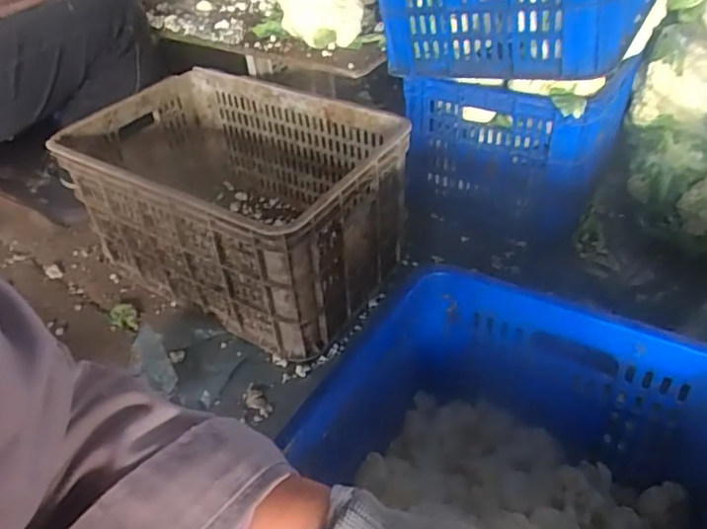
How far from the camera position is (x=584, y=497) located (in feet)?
1.945

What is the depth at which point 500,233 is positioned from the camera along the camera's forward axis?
3.488 ft

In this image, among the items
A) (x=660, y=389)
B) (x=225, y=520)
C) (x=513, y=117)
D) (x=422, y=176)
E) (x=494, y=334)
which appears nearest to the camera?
(x=225, y=520)

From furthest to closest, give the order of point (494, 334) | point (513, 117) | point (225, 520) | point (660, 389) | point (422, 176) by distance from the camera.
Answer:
1. point (422, 176)
2. point (513, 117)
3. point (494, 334)
4. point (660, 389)
5. point (225, 520)

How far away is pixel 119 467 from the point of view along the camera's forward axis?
297mm

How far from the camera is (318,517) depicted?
0.301 meters

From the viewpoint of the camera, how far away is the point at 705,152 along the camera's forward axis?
1005 mm

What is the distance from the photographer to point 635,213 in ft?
3.460

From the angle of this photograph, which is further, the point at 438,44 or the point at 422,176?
the point at 422,176

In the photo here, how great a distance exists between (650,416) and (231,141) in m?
0.927

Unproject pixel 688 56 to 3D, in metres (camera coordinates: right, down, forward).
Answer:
(0.565, -0.350, 0.977)

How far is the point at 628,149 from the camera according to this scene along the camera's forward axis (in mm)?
1104

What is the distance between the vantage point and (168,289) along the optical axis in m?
1.038

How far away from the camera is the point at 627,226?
3.485 feet

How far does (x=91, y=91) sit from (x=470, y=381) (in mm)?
849

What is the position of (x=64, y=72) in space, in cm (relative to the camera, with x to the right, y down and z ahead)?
(-50.9, -33.9, 102.3)

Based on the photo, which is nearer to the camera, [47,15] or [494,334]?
[494,334]

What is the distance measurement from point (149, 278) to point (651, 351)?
0.822 m

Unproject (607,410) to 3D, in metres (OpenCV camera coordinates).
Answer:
(0.270, 0.155, 0.617)

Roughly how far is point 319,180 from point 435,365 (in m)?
0.527

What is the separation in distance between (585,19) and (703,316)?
42.9 centimetres

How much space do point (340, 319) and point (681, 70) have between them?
711 mm
